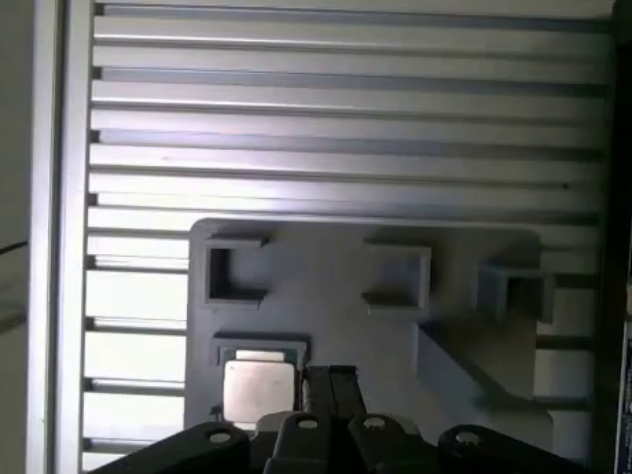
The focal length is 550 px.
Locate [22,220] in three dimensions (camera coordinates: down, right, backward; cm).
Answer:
(-3.6, -64.6, -115.7)

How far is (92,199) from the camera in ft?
1.109

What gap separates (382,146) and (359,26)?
76mm

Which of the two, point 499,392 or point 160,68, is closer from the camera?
point 499,392

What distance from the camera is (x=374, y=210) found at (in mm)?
344

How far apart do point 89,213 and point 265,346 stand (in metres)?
0.139

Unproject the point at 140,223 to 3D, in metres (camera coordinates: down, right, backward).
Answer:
(-0.009, -0.111, -0.339)

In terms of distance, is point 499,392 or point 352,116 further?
point 352,116

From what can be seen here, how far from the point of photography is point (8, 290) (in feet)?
3.813

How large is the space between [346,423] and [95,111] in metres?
0.282

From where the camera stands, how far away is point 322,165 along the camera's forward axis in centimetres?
34.1

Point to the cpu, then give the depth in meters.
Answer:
(258, 392), 0.325 meters

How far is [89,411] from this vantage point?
345 mm

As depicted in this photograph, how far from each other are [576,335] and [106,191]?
31.2 cm

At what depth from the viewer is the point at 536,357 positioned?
13.88 inches

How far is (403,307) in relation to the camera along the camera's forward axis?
0.306m

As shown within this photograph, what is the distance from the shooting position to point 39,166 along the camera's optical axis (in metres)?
0.332

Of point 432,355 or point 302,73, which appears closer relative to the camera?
point 432,355
